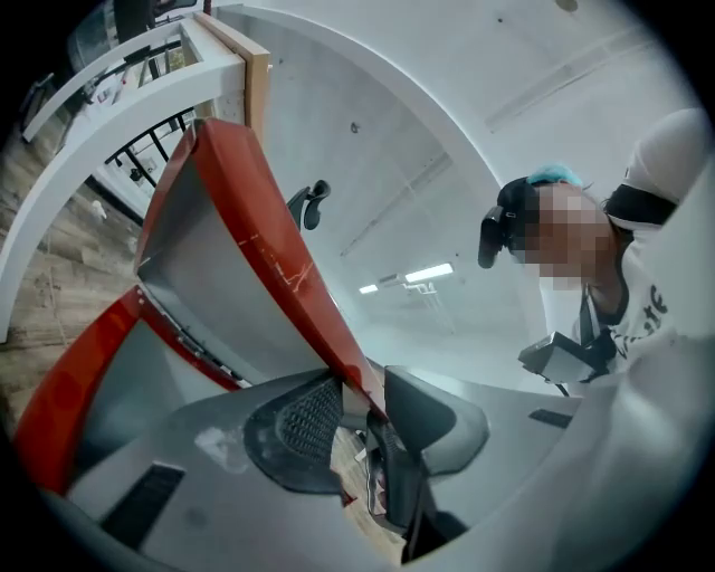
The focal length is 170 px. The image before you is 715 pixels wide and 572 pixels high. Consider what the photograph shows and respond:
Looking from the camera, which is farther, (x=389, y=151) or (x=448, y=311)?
(x=448, y=311)

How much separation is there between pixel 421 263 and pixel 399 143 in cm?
241.3

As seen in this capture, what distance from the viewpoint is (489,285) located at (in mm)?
2510

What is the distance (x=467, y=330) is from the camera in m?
3.078

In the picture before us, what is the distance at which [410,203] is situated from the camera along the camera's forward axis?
297.8 cm

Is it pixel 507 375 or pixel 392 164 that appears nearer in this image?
pixel 507 375

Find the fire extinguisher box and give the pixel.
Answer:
(67, 392)

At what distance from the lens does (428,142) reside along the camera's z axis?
2.045 m

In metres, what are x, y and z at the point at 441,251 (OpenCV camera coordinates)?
(1.567, -0.637, 3.053)

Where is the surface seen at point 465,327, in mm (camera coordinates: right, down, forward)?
(2201, 909, 3176)

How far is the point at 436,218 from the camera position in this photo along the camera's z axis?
9.081 ft

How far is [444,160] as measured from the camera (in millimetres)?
2058

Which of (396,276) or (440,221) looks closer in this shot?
(440,221)

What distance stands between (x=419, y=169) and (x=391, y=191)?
30.66 inches

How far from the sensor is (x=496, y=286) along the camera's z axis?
94.76 inches

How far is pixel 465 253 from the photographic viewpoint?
2.669m

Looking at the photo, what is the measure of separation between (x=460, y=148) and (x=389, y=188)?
234.4 cm

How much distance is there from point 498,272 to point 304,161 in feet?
18.088
